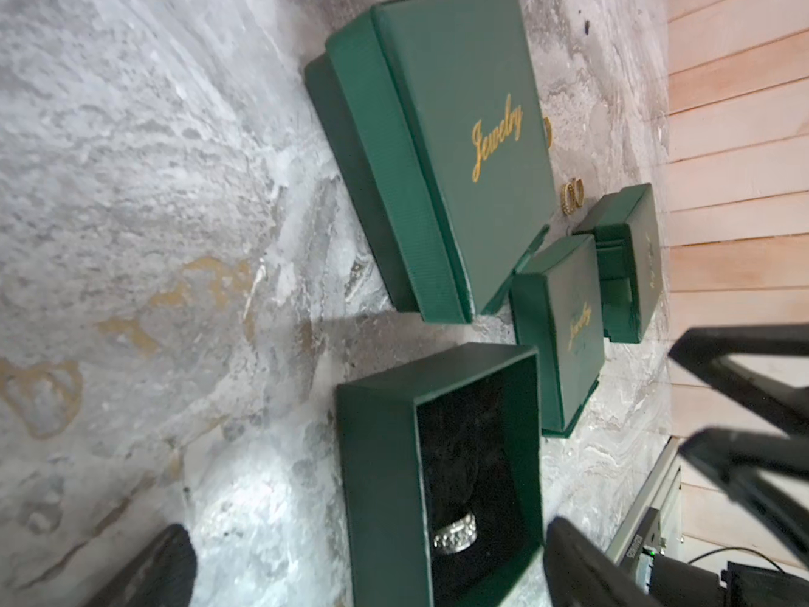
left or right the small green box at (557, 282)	right
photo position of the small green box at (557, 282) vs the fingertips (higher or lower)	higher
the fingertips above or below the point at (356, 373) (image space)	below
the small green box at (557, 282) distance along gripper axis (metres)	0.131
